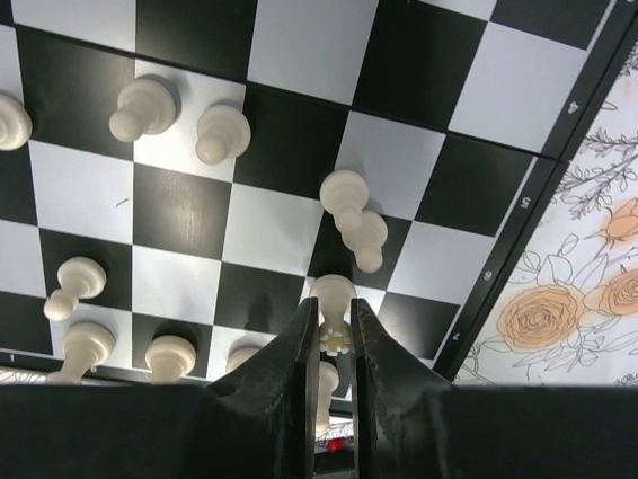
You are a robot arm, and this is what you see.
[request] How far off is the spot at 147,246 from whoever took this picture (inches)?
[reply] 6.3 inches.
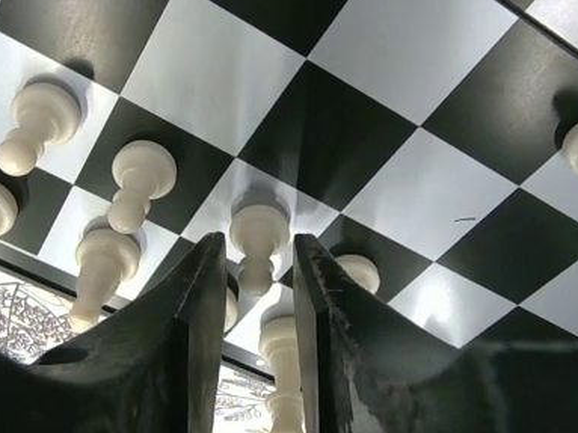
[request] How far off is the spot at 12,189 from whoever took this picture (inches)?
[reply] 6.1 inches.
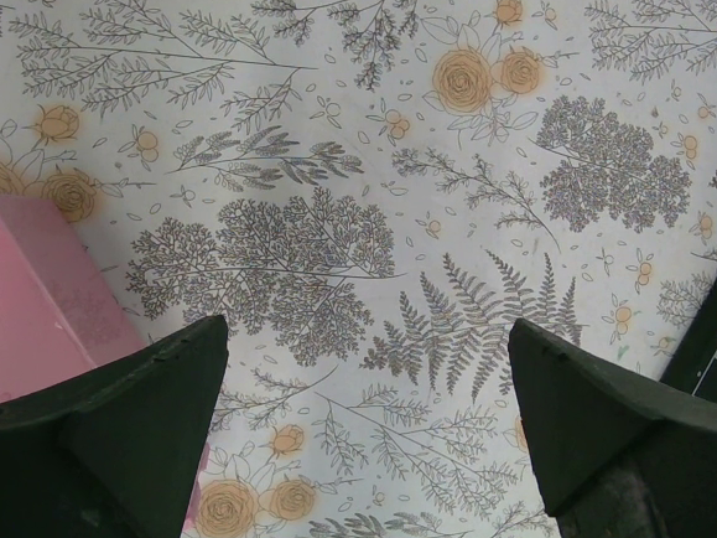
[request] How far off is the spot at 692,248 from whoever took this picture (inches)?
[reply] 13.6 inches.
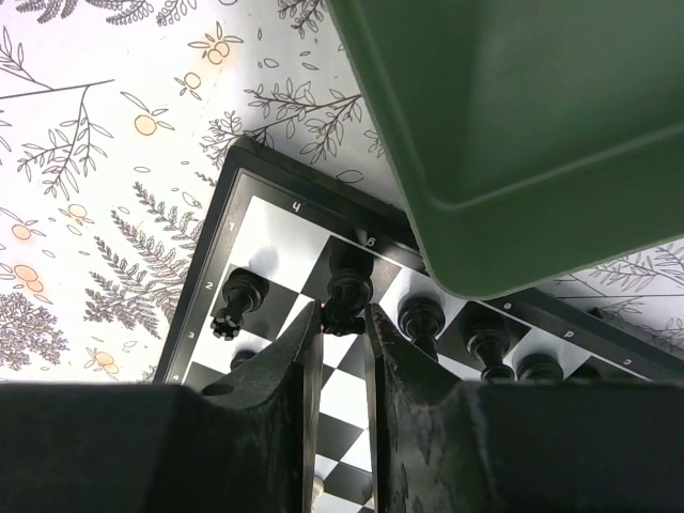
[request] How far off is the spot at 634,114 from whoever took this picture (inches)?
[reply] 5.8 inches.
